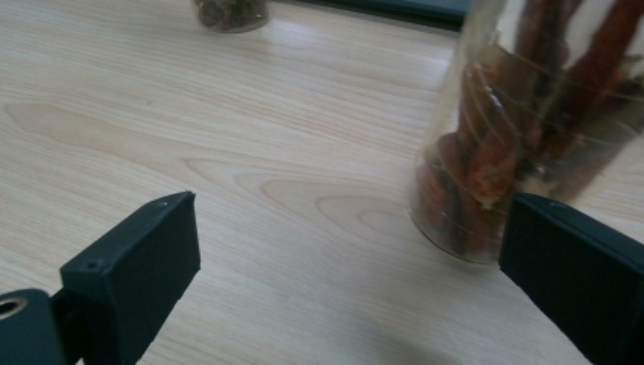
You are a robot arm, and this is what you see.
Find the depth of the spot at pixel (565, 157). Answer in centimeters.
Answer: 9.8
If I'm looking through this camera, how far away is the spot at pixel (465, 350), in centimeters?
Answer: 12.4
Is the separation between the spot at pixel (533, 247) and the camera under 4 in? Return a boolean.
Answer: True
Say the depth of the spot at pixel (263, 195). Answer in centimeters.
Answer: 16.6
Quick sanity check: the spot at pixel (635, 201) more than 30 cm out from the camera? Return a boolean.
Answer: False
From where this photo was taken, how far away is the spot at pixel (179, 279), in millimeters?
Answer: 78
